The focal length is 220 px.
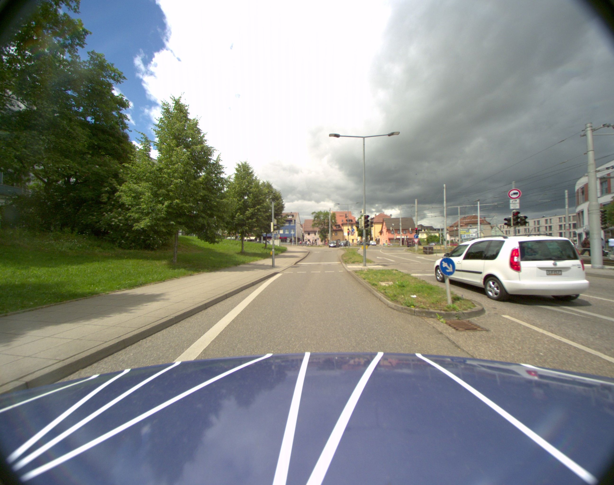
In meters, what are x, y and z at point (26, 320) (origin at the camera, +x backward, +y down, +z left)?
(-4.40, 1.54, 5.75)

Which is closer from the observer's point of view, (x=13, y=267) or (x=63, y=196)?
(x=13, y=267)

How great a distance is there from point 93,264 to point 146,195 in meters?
4.26

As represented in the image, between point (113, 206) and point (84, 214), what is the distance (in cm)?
209

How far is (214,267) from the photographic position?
41.4 feet

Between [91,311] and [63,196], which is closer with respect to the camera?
[91,311]

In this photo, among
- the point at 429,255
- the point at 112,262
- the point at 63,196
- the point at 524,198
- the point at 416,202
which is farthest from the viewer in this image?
the point at 416,202

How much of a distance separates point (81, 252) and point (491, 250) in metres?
18.2

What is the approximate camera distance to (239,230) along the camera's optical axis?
22.0 metres

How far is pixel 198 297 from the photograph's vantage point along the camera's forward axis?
638cm

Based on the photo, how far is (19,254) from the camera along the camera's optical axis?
10013mm

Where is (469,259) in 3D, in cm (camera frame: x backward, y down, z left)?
(-647, 44, -482)

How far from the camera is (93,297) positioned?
19.6 ft

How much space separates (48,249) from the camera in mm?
11118

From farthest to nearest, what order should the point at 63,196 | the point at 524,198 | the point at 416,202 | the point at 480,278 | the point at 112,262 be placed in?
the point at 416,202 > the point at 63,196 > the point at 524,198 > the point at 112,262 > the point at 480,278

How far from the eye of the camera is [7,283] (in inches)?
250

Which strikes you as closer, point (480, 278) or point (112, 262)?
point (480, 278)

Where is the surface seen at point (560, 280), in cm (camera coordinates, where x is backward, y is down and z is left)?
(-464, 76, -542)

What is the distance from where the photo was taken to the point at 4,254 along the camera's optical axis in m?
9.55

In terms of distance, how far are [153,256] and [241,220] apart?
710 centimetres

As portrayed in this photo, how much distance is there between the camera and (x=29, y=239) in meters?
11.7

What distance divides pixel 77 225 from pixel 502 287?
23.7 meters

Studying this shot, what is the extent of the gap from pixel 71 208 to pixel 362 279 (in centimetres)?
2085
